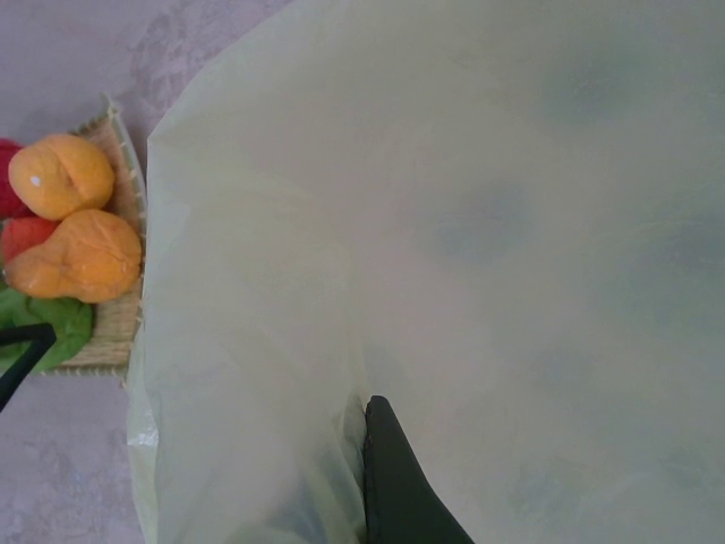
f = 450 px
the spot at pixel column 27, row 481 distance from lens: 17.0 inches
the spot at pixel column 645, row 260 depth: 8.2 inches
greater camera distance (the spot at pixel column 48, row 83, the spot at pixel column 418, row 170): the spot at pixel column 48, row 83
depth of the spot at pixel column 616, row 389: 8.4 inches
point-to-point distance the spot at pixel column 48, row 83–the spot at pixel column 394, row 82: 14.2 inches
the spot at pixel column 616, row 389 to the spot at pixel column 418, row 170 straight line: 5.9 inches
Distance (the spot at pixel column 645, row 260, the spot at pixel column 707, row 184): 1.6 inches
